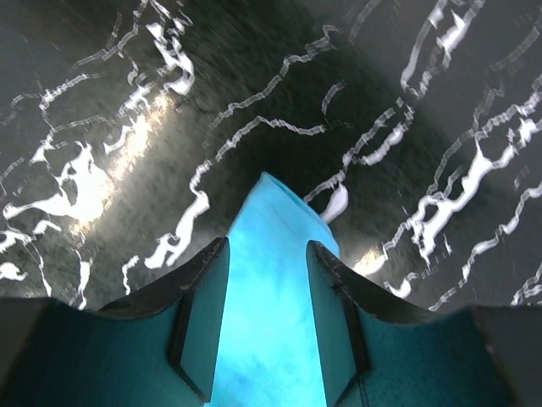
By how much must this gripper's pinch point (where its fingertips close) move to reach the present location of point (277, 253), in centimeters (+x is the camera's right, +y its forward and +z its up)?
(0.5, 2.4, -0.6)

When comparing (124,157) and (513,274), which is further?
(513,274)

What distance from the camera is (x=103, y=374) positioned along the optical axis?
0.049m

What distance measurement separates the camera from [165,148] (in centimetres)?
16.2

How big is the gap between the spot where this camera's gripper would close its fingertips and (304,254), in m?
0.034

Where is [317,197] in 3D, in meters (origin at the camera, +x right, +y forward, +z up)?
(0.024, 0.174, 0.005)

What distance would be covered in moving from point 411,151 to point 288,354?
0.131m

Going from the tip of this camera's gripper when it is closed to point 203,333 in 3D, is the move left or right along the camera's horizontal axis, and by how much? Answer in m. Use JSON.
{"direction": "left", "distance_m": 0.019}

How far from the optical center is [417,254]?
189 millimetres

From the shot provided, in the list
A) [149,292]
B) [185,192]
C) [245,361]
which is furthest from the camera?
[245,361]

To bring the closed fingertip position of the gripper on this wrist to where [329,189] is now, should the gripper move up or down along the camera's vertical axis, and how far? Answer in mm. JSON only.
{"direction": "up", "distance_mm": 28}

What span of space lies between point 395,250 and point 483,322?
6.34 inches

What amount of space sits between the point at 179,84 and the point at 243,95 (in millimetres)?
30

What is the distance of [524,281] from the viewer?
0.199 meters

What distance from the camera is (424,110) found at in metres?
0.165

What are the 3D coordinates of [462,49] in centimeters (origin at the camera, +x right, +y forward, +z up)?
(9.2, 15.8, 7.6)

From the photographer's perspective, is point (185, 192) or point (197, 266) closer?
point (197, 266)

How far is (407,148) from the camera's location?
17.0cm

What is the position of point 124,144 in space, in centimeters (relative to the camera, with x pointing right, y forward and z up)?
(-7.2, 16.0, 3.0)

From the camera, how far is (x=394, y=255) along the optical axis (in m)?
0.188

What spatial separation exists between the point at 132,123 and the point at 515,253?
0.224 meters

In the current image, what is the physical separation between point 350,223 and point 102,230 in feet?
0.430

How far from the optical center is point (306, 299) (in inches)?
7.12

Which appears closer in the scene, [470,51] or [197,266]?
[197,266]

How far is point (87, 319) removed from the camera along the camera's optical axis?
4.3cm

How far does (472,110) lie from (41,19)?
206 millimetres

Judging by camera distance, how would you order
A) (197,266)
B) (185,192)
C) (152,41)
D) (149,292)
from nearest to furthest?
(149,292), (197,266), (152,41), (185,192)
